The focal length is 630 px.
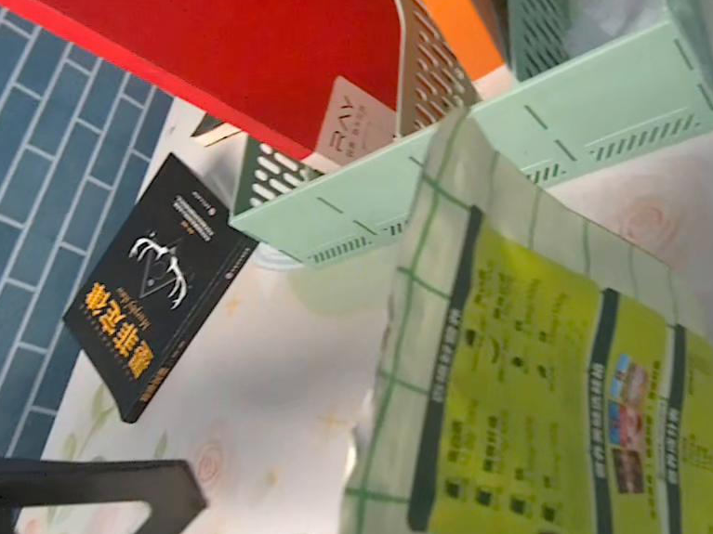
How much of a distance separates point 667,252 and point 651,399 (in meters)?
0.15

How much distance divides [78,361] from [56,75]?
0.37m

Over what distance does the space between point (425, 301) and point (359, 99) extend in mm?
316

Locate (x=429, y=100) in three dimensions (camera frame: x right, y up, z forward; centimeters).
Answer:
(5.2, 10.8, 42.2)

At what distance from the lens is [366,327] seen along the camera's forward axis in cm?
46.7

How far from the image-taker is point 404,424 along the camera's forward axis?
13.8cm

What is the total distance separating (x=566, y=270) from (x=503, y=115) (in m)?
0.19

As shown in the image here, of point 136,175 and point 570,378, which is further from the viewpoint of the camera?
point 136,175

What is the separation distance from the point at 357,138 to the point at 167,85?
5.05 inches

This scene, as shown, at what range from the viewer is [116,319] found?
66.8cm

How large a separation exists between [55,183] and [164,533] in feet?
2.53

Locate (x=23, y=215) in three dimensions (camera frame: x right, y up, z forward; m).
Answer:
(-0.417, 0.064, 0.826)

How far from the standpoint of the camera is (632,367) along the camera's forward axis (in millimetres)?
200

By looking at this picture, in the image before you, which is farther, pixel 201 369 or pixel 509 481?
pixel 201 369

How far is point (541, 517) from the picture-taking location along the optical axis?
6.38 inches

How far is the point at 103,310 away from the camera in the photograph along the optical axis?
0.68 metres

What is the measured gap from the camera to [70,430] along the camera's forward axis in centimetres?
73.1

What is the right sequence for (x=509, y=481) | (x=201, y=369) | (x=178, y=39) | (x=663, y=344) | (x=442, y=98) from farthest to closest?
(x=201, y=369) → (x=442, y=98) → (x=178, y=39) → (x=663, y=344) → (x=509, y=481)

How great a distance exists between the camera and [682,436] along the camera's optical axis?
0.695ft

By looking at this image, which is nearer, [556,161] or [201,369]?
[556,161]

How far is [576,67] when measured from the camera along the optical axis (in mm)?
309

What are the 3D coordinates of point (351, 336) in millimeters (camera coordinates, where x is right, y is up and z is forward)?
(-1, -47, 474)

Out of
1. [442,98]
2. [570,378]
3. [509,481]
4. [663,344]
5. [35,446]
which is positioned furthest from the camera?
[35,446]
